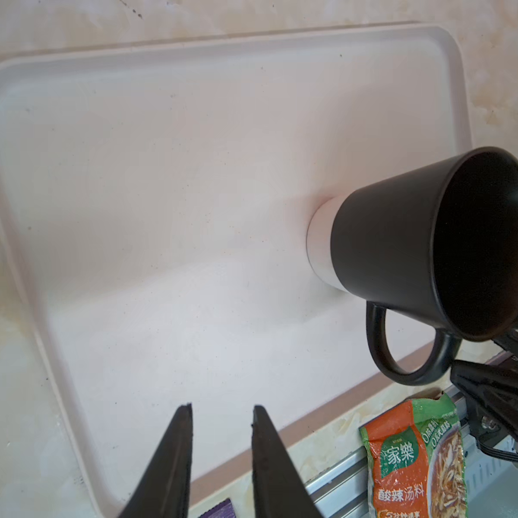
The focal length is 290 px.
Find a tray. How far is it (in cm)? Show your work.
Pixel: (162, 160)
Edges: (192, 41), (321, 405)
Size in the image = sqrt((321 - 192)^2 + (405 - 41)^2) = 386 px
True size: about 26.7 cm
Depth = focal length * true size / size in the image = 290 * 26.7 / 386 = 20.1 cm
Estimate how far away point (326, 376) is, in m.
0.237
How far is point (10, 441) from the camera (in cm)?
16.6
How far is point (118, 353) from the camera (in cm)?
18.1
